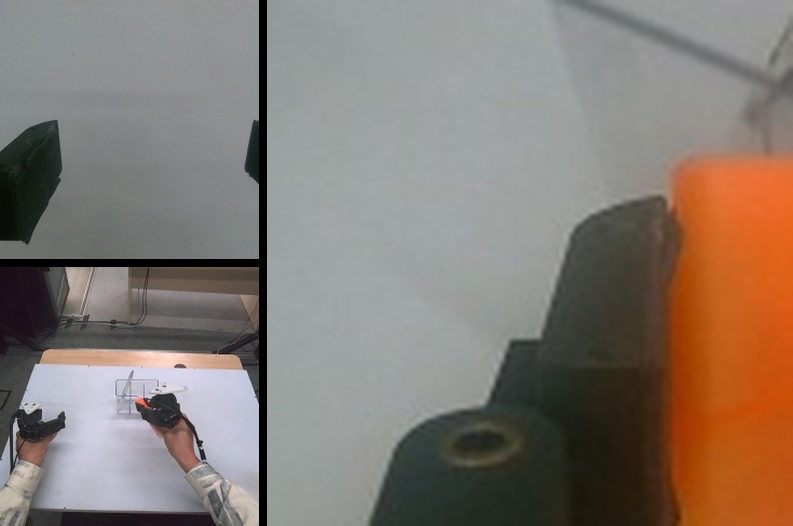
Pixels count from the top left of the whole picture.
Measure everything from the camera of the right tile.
how far away is the orange-capped marker located at (790, 505) from the camera in this shot
Use mm. Roughly is fine. Number only.
Answer:
82
Would you say point (376, 67) sits under 200 millimeters away from the camera? Write 1 for yes and 0 for no.
Answer:
0
Which is closer to where the photo was taken from, point (404, 16) or point (320, 388)?
Answer:
point (320, 388)
Compare point (539, 11) with point (381, 272): which one is closer to the camera?
Answer:
point (381, 272)
how far the orange-capped marker located at (790, 505) from point (539, 11)
Use mm. Roughly is fine. Number only.
Answer:
249
Tell me how far it is between point (404, 16) and point (320, 388). Use mm. Roughly is fine. Number only.
Answer:
129
Point (381, 272) from point (464, 220), distance (mm)? Roughly is fine. Number only.
Answer:
25
